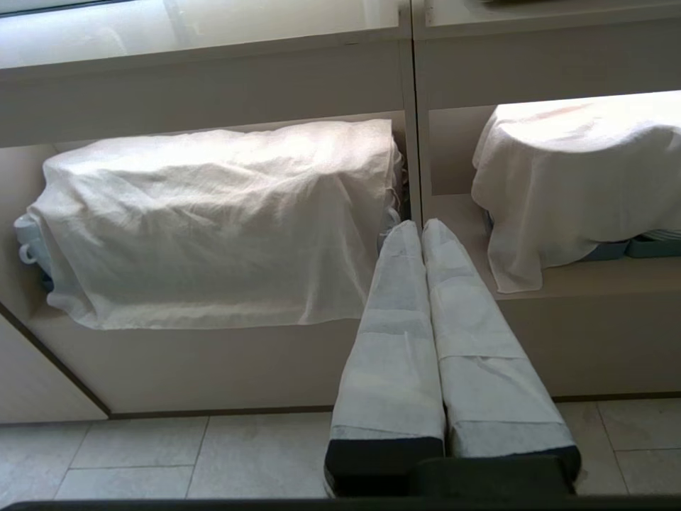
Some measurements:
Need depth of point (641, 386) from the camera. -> approx. 39.9in
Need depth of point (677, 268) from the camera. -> approx. 32.4in
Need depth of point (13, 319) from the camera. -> approx. 38.6in
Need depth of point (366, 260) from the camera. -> approx. 34.1in
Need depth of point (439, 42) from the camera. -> approx. 21.2in
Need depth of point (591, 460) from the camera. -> approx. 38.4in
